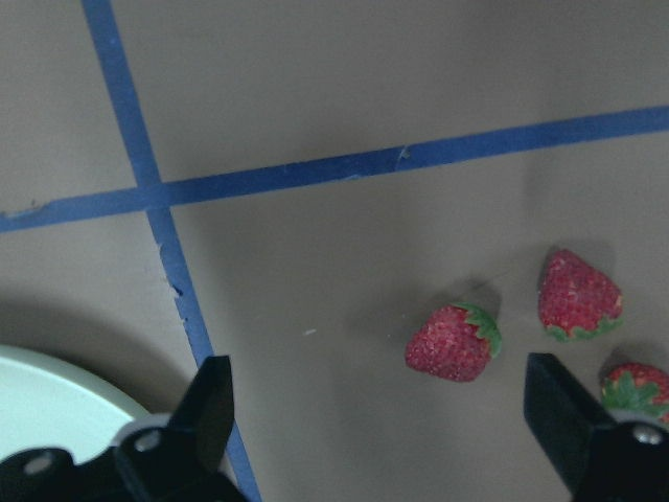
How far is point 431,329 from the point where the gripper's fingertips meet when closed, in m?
0.045

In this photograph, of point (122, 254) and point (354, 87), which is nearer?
point (354, 87)

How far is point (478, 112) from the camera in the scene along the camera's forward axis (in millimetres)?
179

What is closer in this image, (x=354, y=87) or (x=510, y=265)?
(x=354, y=87)

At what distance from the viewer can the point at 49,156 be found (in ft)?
0.603

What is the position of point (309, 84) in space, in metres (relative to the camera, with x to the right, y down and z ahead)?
(-0.012, -0.059, 0.174)

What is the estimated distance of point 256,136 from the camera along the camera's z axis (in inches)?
7.15

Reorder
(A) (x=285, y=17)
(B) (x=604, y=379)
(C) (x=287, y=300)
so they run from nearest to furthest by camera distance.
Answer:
(A) (x=285, y=17) → (C) (x=287, y=300) → (B) (x=604, y=379)

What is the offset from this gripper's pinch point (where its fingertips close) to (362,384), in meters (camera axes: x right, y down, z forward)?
(-0.002, 0.025, 0.072)

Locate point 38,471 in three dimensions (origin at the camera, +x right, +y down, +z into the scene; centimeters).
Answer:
(-5.7, 4.1, 9.0)

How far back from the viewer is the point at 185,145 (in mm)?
183

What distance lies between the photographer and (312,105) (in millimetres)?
177

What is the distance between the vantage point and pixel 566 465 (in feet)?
0.387

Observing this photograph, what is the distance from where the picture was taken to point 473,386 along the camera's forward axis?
0.234m

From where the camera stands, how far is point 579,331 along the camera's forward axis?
18.7cm

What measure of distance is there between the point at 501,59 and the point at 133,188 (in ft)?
0.475

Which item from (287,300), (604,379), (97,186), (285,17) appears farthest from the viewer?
(604,379)

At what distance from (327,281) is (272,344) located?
41mm

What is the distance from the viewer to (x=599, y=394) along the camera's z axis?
0.779 feet

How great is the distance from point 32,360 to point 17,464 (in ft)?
0.421

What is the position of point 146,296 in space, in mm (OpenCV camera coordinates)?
(-84, 20, 209)

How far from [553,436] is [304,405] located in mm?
135

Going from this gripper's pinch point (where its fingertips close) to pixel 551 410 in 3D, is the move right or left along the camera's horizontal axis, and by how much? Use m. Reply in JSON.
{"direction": "right", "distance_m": 0.043}

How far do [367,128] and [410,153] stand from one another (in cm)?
1.9

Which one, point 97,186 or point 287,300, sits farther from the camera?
point 287,300

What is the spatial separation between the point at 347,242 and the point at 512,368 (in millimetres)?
102

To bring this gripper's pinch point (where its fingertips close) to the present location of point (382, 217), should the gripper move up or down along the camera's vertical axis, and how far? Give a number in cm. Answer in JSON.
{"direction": "up", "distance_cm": 5.2}
